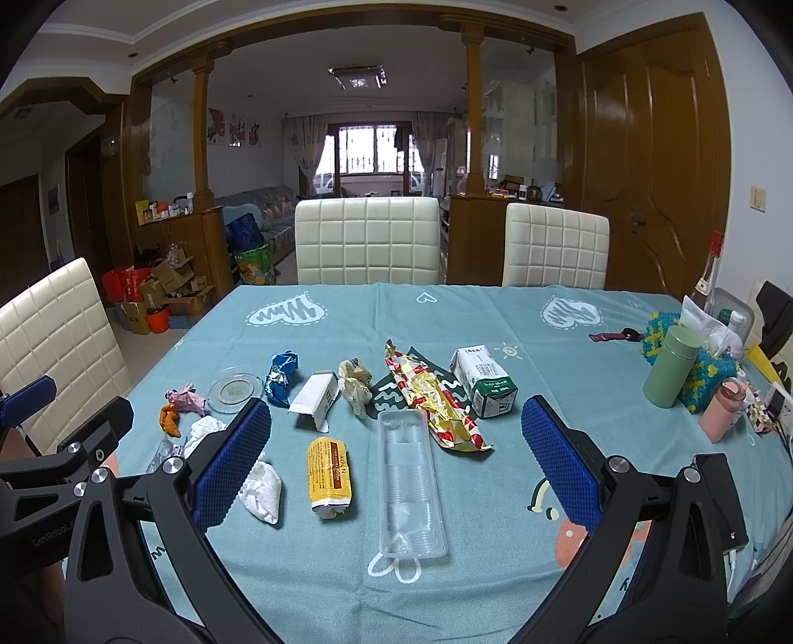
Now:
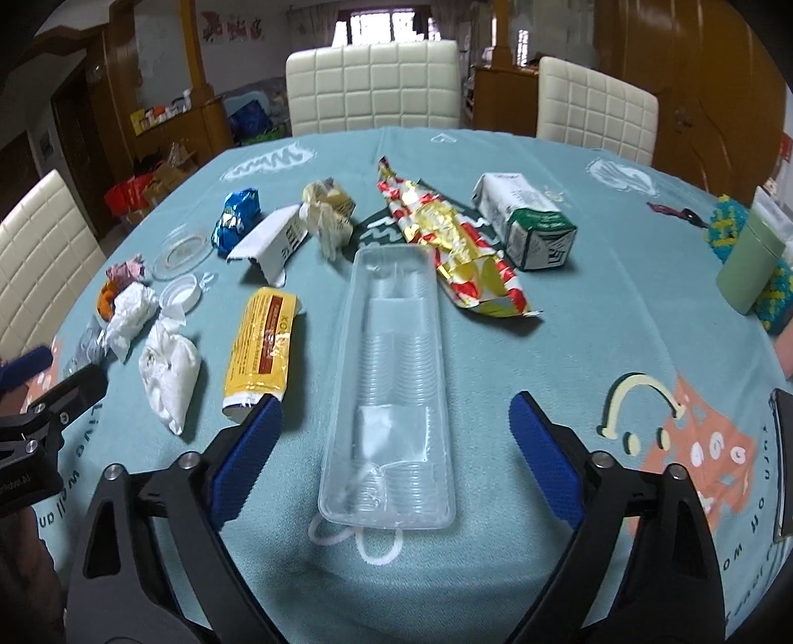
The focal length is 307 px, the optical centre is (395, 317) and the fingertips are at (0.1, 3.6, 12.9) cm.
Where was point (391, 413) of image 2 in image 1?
[407, 507]
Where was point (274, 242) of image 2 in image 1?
[321, 403]
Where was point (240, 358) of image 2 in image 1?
[318, 479]
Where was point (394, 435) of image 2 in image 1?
[411, 518]
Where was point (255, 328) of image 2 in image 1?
[325, 462]
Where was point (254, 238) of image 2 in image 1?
[305, 398]
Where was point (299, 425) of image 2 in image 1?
[355, 516]
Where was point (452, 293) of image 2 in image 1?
[437, 438]
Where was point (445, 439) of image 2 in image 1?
[439, 517]
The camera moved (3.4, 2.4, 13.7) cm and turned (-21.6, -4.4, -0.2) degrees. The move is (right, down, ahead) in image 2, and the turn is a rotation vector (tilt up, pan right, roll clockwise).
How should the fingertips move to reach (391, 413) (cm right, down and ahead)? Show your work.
In image 1: (407, 507)
Lens distortion: too large to triangulate
Depth ~ 15.1 cm
Right of the camera ~ -0.2 cm
Down from the camera ~ 4.9 cm
Offset = (right, down, depth) - fingertips = (-0.2, 4.9, 15.1) - (0.1, 3.6, 12.9) = (-0.3, 1.3, 2.2) cm
Would the fingertips close on that exact spot? no
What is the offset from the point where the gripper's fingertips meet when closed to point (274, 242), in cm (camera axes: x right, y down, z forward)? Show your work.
In image 1: (321, 403)
Lens distortion: small
Corrected for the turn = (321, 403) rotated by (21.6, 4.4, 0.2) degrees = (348, 284)
Disparity in x = 348 - 274 = 74 px
Pixels from centre = 348 - 395 = -47 px
Depth = (focal length * move right - pixels from centre * move ahead) / disparity = (307 * 3.4 - (-47) * 13.7) / 74 = (1043.8 - (-643.9)) / 74 = 1687.7 / 74 = 22.8 cm
Right of the camera ~ -9.7 cm
Down from the camera ~ -6.0 cm
Offset = (right, down, depth) - fingertips = (-9.7, -6.0, 22.8) - (0.1, 3.6, 12.9) = (-9.8, -9.6, 9.9) cm
Would the fingertips close on that exact spot? no
